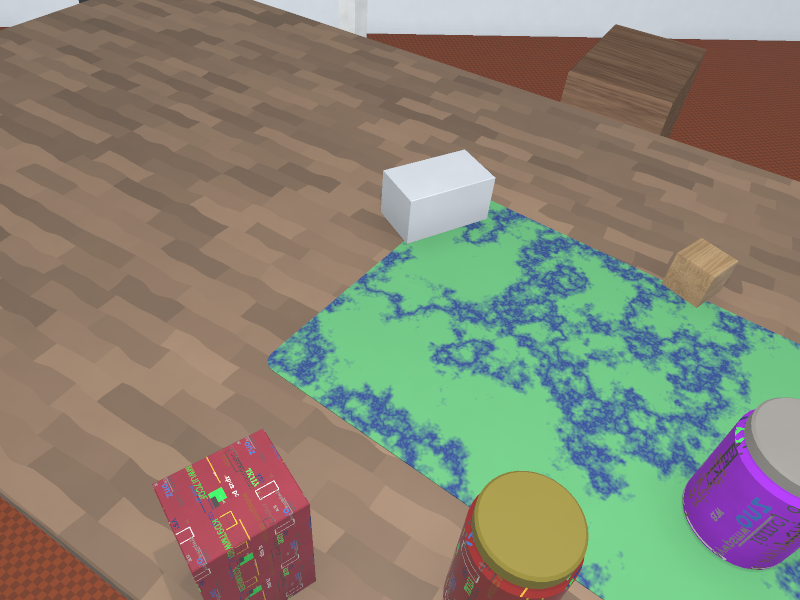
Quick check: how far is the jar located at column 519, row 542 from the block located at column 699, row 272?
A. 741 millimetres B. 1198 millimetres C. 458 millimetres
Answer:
C
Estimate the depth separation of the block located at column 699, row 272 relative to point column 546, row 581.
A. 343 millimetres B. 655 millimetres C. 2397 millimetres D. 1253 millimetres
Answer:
A
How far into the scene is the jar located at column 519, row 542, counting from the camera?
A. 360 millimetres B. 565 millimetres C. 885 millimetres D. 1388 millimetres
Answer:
A
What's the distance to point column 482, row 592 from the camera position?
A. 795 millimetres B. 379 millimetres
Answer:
B
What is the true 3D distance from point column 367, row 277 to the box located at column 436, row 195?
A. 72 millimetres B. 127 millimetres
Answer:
B
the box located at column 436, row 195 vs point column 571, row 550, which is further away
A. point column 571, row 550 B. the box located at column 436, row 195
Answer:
B
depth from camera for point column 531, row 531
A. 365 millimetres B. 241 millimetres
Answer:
A
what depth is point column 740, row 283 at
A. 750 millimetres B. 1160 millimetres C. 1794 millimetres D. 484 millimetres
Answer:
A
